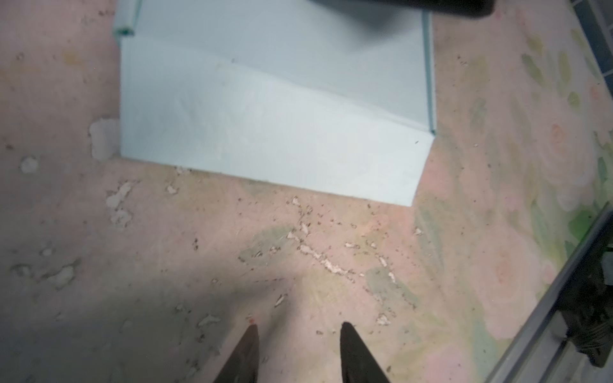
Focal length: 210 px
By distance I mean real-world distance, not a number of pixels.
What's the straight distance from the point at (296,221) over to the point at (442,142)? 15.2 cm
What is the depth value of the point at (507,236)? 20.0 cm
Does the point at (79,142) lie beyond 20 cm of the camera? Return a boolean. false
How far back from the lens is the point at (273,274)? 12.3 cm
So how far away from us is the point at (296,221) in this picture? 13.2 cm
Depth reading at the point at (442,142)? 18.8 cm
Looking at this photo, what's the depth of the point at (61,28)? 10.6 cm
What distance is the point at (359,54) from the camera at? 11.0 cm
